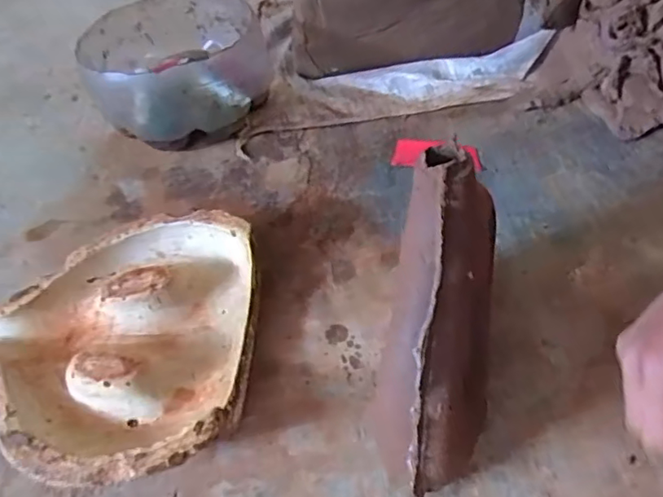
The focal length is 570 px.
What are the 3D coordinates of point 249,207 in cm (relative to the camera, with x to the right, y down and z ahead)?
(-10.0, -5.1, 70.7)

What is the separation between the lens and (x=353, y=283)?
604 millimetres

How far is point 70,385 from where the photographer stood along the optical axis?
51.9 cm

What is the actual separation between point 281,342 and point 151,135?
1.148 ft

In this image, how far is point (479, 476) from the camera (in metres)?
0.45

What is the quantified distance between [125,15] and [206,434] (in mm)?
654

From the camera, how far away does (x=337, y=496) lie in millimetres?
464

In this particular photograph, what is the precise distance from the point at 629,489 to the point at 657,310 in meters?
0.16

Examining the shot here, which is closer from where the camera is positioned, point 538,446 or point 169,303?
point 538,446

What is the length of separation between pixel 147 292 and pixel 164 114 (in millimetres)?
273

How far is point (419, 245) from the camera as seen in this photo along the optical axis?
1.162 feet

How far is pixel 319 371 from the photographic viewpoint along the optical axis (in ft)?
1.77

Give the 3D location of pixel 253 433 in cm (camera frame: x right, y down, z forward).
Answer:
(-6.9, 16.5, 51.0)

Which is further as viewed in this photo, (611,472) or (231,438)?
(231,438)

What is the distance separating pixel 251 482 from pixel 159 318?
18.5 cm

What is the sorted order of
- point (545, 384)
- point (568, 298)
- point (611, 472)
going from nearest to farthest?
point (611, 472), point (545, 384), point (568, 298)

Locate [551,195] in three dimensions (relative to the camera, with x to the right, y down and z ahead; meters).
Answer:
(0.255, -0.061, 0.646)

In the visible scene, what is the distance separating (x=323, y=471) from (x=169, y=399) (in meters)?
0.15

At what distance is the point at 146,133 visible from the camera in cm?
74.6

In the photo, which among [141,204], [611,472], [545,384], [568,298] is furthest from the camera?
[141,204]

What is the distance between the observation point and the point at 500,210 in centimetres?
64.5

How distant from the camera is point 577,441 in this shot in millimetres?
465

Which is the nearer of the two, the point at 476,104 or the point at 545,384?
the point at 545,384
